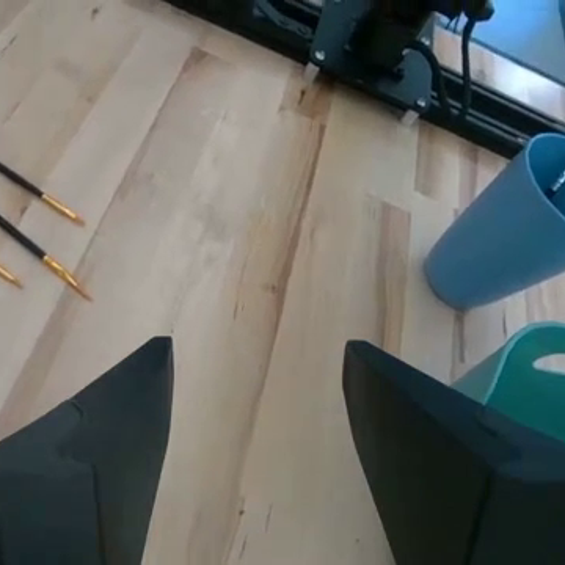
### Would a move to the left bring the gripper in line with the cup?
nope

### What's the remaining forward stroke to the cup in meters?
0.212

